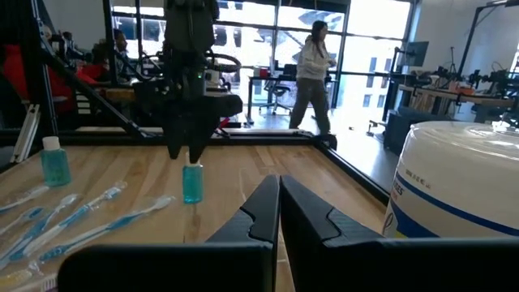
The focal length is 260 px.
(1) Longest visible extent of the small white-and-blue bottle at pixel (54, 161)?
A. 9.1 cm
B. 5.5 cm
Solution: A.
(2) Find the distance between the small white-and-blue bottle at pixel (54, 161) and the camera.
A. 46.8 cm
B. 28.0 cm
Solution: A.
